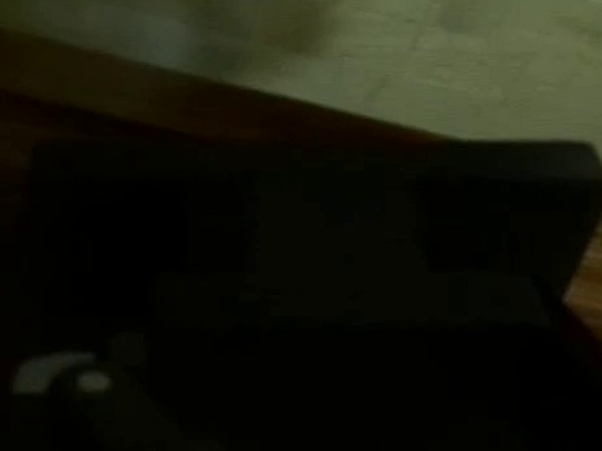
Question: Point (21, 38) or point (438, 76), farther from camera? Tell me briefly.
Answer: Point (438, 76) is more distant.

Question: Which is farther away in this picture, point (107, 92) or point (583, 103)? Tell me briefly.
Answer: Point (583, 103) is further.

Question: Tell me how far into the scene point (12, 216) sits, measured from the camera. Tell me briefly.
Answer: Point (12, 216) sits about 177 mm away.

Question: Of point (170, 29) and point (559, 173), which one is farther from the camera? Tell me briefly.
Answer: The more distant is point (170, 29).

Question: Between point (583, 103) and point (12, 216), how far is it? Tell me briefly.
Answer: 264 mm or so.

